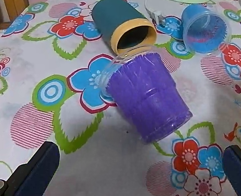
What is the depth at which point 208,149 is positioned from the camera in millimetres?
197

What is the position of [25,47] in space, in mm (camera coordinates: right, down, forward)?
(-161, -81, 293)

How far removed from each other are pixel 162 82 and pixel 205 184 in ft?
0.374

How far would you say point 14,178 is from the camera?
77mm

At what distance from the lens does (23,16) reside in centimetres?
35.6

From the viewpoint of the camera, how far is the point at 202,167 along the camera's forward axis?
0.186 metres

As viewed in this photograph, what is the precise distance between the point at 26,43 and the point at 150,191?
0.951ft

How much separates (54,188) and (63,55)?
0.617 ft

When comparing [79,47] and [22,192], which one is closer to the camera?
[22,192]

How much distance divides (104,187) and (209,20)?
303 millimetres

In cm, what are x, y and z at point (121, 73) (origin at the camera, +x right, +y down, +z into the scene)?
(0.1, -2.2, 17.8)

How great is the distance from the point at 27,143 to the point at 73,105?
2.79 inches

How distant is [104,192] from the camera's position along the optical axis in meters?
0.172

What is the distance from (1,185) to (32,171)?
0.060 ft

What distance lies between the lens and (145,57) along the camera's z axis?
0.180 metres

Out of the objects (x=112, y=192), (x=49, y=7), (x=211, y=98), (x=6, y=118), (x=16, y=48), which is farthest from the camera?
(x=49, y=7)

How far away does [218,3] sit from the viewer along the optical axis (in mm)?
421

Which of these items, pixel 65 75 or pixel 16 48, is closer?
pixel 65 75

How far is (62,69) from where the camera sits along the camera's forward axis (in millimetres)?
264

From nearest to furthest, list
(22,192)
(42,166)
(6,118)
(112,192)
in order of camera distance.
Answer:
1. (22,192)
2. (42,166)
3. (112,192)
4. (6,118)

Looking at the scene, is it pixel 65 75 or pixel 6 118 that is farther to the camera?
pixel 65 75

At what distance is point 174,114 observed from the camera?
166 millimetres

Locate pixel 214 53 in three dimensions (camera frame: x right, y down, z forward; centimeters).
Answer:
(15.6, -7.2, 29.3)
